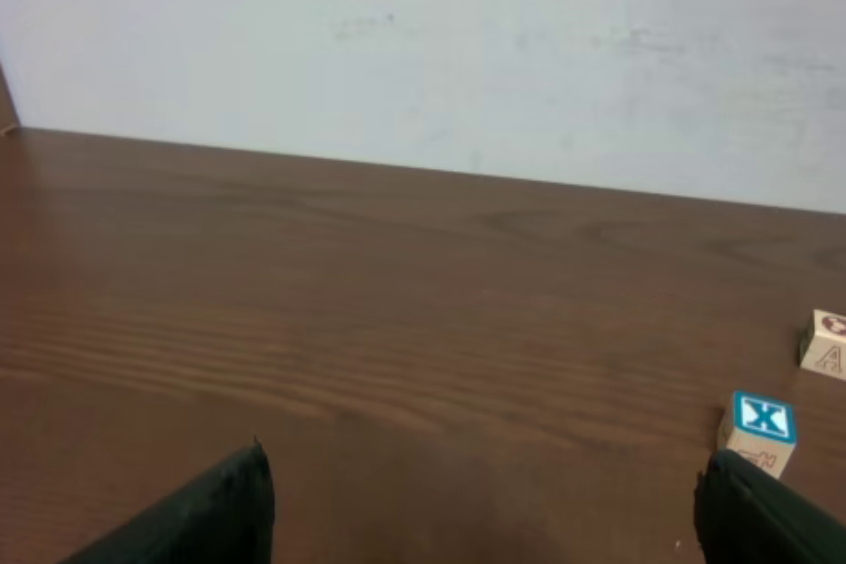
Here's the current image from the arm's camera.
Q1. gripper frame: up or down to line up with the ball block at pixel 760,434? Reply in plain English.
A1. For pointing at the ball block at pixel 760,434, the required vertical shift in the gripper frame is down.

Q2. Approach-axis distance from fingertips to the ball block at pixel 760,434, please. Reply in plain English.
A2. The remaining forward travel before the fingers are even with the ball block at pixel 760,434 is 0.157 meters.

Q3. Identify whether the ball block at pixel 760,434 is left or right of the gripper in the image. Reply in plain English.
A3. In the photo, the ball block at pixel 760,434 is found to the right of the gripper.

